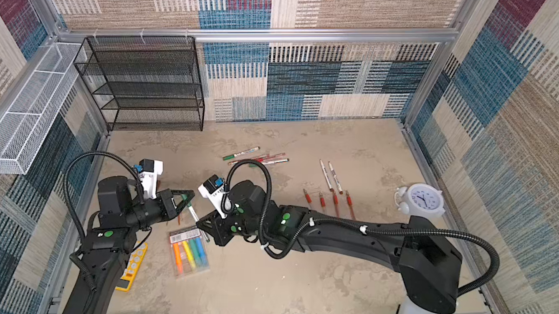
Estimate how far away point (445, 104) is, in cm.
103.4
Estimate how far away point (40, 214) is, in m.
0.879
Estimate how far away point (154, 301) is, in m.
0.827
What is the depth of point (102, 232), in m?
0.589
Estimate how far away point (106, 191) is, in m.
0.597
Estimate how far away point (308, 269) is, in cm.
87.6
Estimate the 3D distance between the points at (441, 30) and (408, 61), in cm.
12.8
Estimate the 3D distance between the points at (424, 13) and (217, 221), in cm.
85.1
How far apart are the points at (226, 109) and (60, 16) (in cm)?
59.7
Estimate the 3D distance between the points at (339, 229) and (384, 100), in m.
0.827
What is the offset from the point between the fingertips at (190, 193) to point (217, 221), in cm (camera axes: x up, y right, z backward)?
-4.8, 7.5, 10.0
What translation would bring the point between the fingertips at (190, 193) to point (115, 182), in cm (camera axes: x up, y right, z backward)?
4.0, -12.2, 15.6
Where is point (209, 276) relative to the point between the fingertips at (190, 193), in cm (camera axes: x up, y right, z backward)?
-24.0, 3.6, -8.6
